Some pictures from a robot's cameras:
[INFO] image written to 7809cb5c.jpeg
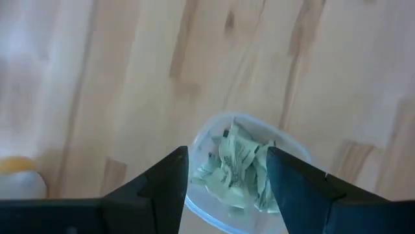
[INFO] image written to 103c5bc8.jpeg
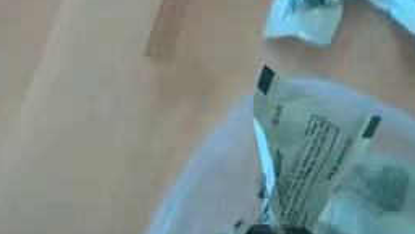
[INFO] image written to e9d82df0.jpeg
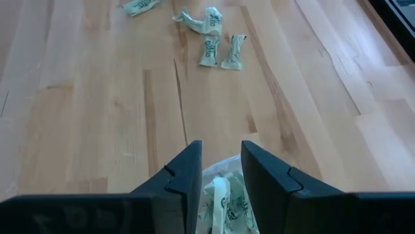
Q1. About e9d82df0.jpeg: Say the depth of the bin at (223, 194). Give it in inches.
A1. 6.7 inches

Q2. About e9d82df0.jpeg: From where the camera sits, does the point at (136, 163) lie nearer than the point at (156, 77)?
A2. yep

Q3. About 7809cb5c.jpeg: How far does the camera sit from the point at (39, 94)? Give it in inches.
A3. 8.8 inches

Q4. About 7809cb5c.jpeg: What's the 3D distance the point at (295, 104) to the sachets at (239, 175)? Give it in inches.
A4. 3.7 inches

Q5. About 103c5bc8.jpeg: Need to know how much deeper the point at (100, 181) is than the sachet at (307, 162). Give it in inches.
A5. 3.1 inches

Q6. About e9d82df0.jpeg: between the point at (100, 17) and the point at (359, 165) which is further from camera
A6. the point at (100, 17)

